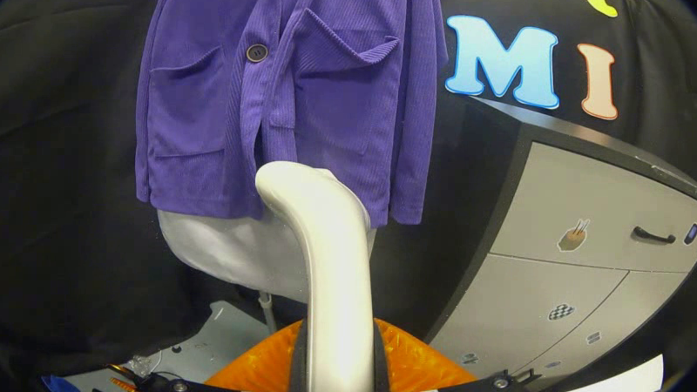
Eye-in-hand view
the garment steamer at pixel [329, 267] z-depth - 124 mm
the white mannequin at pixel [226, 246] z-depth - 320 mm
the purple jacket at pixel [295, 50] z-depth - 224 mm
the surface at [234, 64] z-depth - 234 mm
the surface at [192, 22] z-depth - 244 mm
